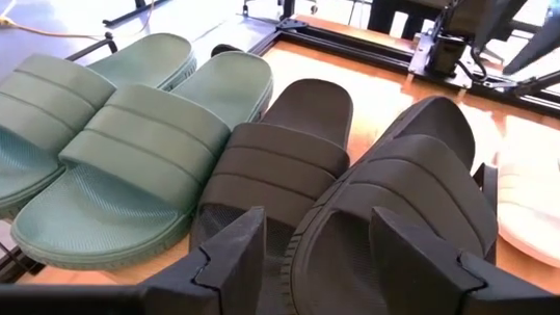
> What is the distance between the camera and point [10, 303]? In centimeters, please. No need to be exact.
That's 3 centimetres.
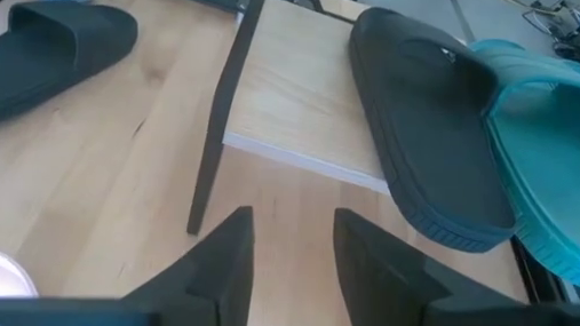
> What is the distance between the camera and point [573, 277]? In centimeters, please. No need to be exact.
That's 23 centimetres.
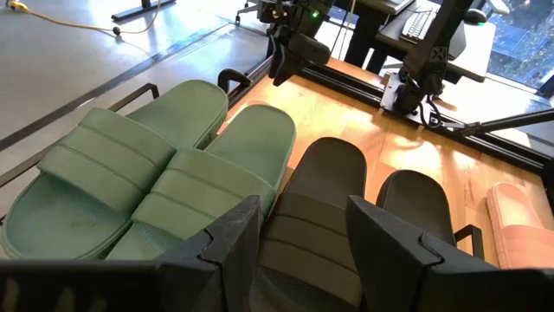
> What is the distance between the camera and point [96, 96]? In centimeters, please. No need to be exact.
That's 174 centimetres.
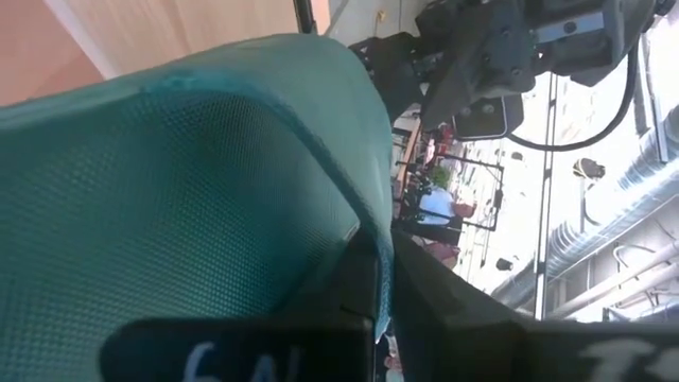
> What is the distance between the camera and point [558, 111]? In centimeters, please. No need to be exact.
That's 382 centimetres.
